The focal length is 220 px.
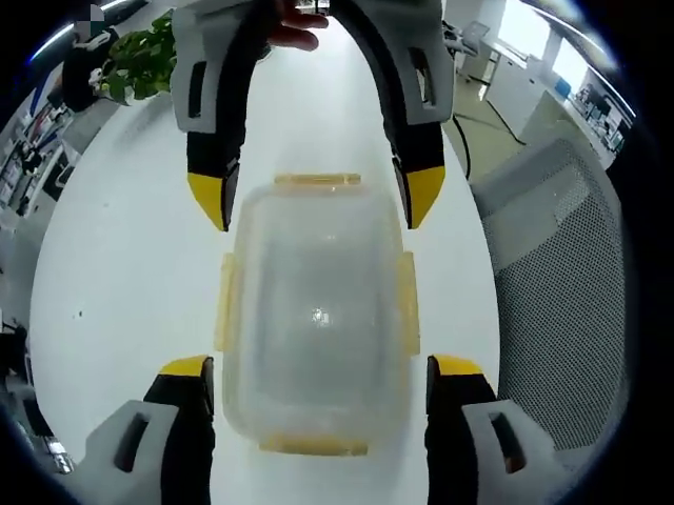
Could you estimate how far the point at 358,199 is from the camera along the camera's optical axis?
0.238m

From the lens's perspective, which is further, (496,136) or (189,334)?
(496,136)

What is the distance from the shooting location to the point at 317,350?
0.183 meters

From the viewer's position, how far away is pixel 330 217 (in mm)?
231

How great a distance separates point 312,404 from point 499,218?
294 mm

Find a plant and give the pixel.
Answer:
(142,58)

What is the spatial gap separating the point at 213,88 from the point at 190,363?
11.7 centimetres

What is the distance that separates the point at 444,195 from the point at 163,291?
35.3 cm

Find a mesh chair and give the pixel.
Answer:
(569, 295)

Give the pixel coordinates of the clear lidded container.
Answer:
(316, 310)

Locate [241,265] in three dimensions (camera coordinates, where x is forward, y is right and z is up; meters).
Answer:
(0.212, -0.089, -0.011)

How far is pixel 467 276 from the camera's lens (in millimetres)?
203

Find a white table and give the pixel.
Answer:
(126, 253)

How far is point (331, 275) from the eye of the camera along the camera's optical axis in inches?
8.16

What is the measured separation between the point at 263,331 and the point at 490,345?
0.750 ft

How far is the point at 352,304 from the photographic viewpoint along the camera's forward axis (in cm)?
19.7

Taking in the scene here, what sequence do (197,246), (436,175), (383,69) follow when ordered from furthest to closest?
(197,246), (436,175), (383,69)

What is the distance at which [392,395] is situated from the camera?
0.166 metres

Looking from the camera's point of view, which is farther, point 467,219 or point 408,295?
point 467,219

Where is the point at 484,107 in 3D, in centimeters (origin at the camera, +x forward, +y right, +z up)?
(162.7, 174.2, 165.8)

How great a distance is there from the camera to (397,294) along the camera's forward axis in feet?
0.654
